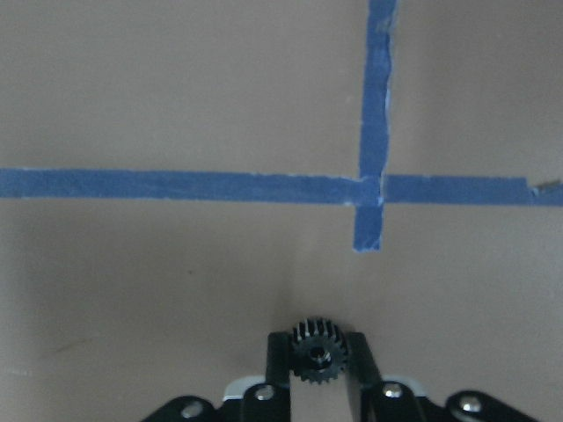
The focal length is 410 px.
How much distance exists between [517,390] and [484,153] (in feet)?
0.318

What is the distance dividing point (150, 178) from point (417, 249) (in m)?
0.097

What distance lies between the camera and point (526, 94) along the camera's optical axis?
0.444 feet

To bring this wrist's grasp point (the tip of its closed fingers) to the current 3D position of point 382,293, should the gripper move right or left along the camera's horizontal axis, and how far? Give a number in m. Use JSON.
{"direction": "right", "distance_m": 0.024}

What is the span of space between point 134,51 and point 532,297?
165 mm

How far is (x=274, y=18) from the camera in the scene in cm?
12.9

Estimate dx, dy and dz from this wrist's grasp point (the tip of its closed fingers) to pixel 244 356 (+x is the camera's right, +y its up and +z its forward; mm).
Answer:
(-28, 2, -4)

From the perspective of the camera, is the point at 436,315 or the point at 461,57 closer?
the point at 461,57

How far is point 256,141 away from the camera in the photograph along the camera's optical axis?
138mm

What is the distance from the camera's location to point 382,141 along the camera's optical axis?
0.138 m

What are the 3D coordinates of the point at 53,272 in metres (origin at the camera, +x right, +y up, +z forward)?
(-0.083, -0.021, 0.147)

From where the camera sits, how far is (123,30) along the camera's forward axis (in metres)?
0.129

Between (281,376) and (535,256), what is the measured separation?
0.101 metres

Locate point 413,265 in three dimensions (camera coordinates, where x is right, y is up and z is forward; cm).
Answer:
(4.7, -1.9, 14.9)

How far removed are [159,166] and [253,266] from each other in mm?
48

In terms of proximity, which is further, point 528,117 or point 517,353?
point 517,353

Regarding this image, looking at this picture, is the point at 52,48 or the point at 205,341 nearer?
the point at 52,48

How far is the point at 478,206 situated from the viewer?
0.144m

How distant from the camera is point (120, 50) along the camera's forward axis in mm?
130

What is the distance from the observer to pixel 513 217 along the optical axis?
0.476ft

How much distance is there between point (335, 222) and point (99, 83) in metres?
0.091

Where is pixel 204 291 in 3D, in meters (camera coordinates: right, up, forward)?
(-0.029, -0.029, 0.150)

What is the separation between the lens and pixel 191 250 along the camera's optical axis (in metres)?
0.146

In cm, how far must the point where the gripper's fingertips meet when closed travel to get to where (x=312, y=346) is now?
1.8
